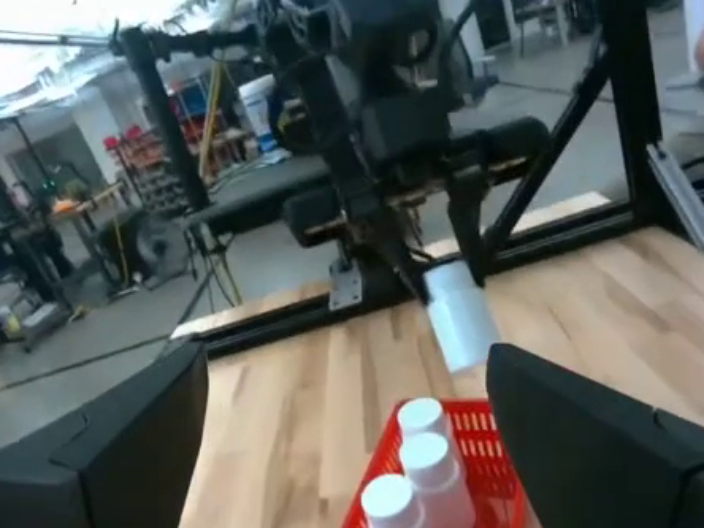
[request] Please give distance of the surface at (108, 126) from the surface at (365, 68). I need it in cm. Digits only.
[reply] 481
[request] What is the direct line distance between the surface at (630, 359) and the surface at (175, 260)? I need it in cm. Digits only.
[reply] 362
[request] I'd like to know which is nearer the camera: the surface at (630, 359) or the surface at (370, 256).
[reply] surface at (630, 359)
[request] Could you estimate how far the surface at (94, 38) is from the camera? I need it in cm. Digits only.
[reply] 428
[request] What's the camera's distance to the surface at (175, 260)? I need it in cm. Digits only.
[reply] 375
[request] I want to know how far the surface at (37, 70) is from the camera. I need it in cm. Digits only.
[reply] 422
